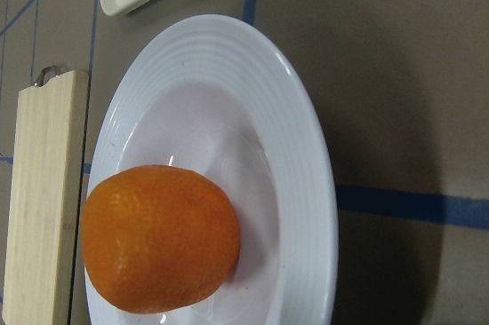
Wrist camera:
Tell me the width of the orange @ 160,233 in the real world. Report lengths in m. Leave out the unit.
0.073
